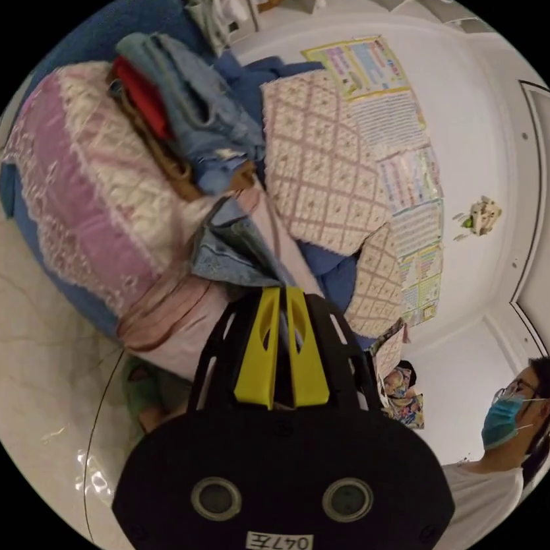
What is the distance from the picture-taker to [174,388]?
0.792 meters

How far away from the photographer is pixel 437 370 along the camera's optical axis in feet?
8.547

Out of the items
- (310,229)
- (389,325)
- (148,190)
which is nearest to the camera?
(148,190)

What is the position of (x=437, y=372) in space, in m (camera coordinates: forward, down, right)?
(2.580, 1.973, 3.365)

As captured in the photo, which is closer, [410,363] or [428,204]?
[428,204]

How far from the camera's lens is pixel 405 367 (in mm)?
2980

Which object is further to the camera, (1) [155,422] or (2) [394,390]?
(2) [394,390]

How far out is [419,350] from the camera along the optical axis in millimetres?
3128

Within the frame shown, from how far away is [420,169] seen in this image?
4.506 ft

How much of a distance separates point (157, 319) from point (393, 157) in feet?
6.918

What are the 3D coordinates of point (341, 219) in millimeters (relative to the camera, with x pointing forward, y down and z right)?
(1169, -373, 444)

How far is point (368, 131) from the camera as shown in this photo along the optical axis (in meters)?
1.262

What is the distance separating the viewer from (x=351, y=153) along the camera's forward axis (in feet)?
3.248

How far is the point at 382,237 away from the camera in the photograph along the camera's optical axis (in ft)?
4.661

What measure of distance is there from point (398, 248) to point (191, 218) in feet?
7.400

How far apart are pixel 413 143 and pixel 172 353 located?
232.5cm

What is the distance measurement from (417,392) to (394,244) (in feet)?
10.993

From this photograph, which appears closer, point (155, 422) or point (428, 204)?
point (155, 422)

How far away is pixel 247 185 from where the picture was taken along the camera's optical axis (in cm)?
71.3

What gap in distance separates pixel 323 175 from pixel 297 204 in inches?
9.68

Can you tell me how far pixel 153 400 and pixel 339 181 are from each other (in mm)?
1557

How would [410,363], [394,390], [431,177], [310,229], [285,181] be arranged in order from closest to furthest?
[285,181]
[310,229]
[431,177]
[394,390]
[410,363]

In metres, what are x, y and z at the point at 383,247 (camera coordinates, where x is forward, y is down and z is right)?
(1.445, -0.250, 0.940)
